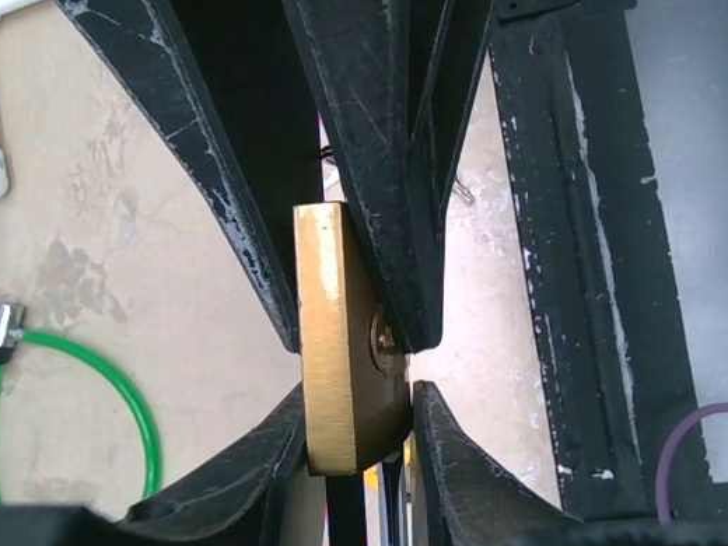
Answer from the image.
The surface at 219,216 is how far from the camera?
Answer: The depth is 10 cm.
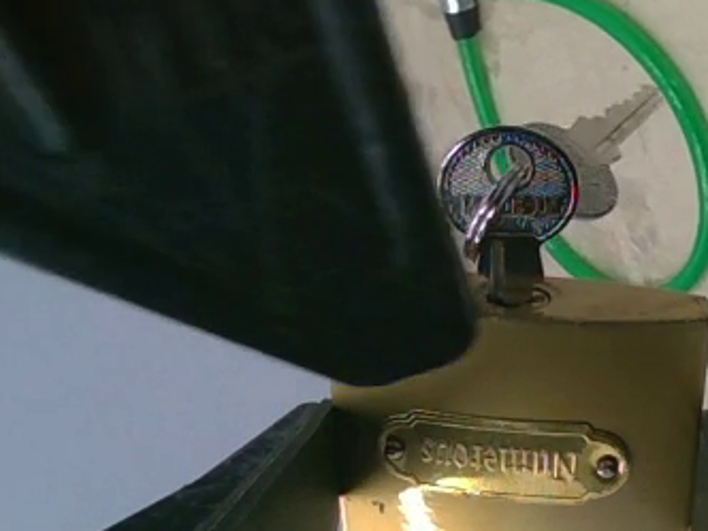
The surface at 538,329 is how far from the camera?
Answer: The depth is 13 cm.
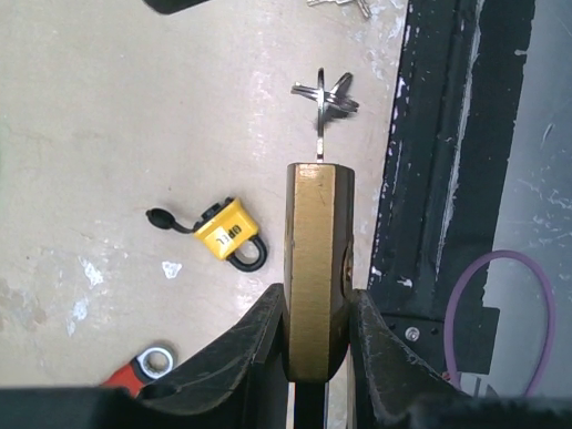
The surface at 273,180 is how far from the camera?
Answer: The depth is 43 cm.
